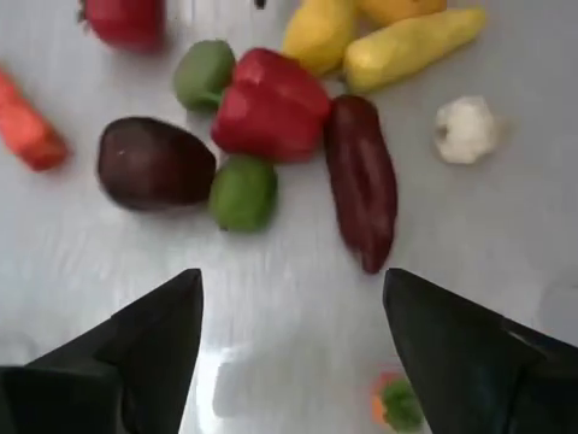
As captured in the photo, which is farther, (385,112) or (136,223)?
(385,112)

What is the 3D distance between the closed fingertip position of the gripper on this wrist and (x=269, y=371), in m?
0.15

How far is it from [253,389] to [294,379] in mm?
26

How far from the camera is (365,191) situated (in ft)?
0.81

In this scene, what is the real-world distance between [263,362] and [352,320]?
0.06 m

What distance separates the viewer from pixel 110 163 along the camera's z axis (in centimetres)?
23.3

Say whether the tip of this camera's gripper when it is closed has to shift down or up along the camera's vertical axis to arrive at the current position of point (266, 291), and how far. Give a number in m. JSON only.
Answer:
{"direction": "down", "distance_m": 0.029}

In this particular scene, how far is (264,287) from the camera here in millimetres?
258

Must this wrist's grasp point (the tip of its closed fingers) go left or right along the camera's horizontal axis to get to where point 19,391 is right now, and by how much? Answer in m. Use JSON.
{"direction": "left", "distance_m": 0.027}

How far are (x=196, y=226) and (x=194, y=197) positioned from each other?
3.2 cm

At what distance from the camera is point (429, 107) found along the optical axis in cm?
30.1

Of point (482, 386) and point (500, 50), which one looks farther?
point (500, 50)

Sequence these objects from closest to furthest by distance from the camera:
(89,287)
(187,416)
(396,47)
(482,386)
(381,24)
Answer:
(482,386), (187,416), (89,287), (396,47), (381,24)

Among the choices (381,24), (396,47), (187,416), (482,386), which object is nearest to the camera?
(482,386)

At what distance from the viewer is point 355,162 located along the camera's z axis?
25.5 cm

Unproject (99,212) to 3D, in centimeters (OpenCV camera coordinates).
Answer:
(-14.0, -0.3, 27.5)

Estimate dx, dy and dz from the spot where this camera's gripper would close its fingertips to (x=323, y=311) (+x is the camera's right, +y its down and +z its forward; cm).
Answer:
(2.0, 4.1, 14.3)

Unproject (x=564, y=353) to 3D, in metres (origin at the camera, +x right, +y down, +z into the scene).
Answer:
(0.043, 0.022, 0.064)

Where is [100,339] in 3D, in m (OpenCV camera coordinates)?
(-0.032, 0.021, 0.064)

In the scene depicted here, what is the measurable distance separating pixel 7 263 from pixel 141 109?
0.498 feet

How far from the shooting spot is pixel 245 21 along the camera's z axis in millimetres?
331

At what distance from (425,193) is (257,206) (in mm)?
119

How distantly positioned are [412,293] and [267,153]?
18.6cm

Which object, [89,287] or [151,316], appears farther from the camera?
[89,287]

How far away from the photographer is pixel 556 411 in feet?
0.18

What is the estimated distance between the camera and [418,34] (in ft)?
0.93

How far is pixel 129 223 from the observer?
27.2 cm
